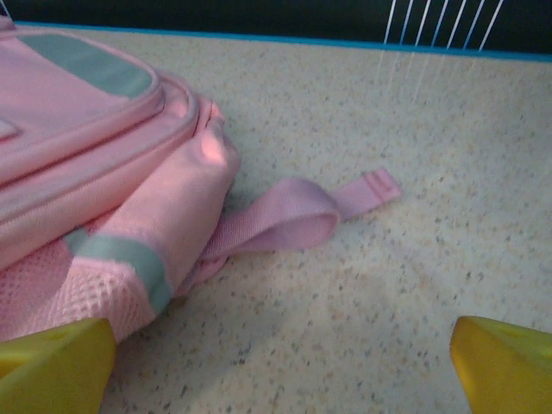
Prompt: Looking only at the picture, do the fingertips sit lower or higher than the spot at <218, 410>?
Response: higher

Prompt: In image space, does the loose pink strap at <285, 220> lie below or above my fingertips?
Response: above

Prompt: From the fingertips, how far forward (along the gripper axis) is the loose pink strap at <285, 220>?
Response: 79mm

